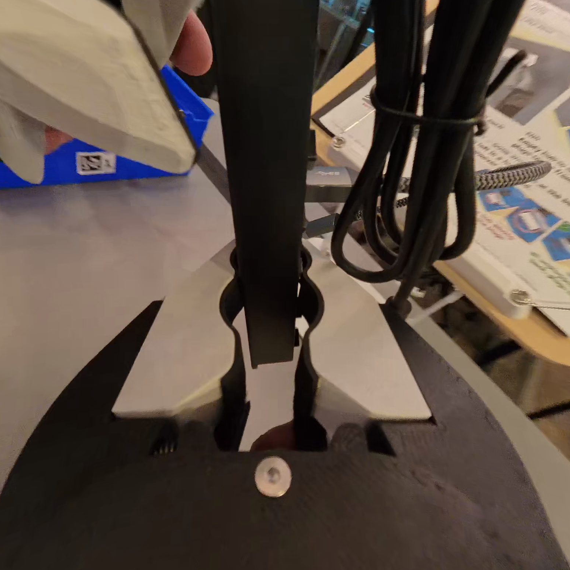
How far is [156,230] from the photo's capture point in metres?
0.353

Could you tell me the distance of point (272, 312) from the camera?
0.110 metres

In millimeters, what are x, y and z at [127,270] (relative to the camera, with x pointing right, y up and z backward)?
(-166, 16, -304)

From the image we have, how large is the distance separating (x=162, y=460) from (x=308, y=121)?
0.073m

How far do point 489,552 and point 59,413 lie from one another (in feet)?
0.258

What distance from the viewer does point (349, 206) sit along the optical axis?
0.286 feet

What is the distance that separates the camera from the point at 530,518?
0.172 ft

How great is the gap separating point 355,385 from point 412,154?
253 millimetres

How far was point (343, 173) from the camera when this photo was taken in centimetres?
18.9

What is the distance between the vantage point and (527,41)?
0.272 metres

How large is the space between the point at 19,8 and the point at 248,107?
0.038 meters

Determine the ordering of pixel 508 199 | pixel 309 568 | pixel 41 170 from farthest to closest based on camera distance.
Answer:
pixel 508 199
pixel 41 170
pixel 309 568

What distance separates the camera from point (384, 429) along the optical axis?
6.4 centimetres

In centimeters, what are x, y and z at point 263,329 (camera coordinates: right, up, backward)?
(-0.9, -1.7, -11.6)

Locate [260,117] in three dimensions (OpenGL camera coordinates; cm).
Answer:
(-0.6, 3.7, -6.3)

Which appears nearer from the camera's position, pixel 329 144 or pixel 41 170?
pixel 41 170

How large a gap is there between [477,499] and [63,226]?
37.9 cm

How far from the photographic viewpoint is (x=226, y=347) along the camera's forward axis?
0.256 feet

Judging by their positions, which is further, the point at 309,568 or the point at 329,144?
the point at 329,144

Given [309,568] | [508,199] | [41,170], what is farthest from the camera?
[508,199]

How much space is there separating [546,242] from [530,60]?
172mm

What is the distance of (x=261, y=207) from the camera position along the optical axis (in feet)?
0.260
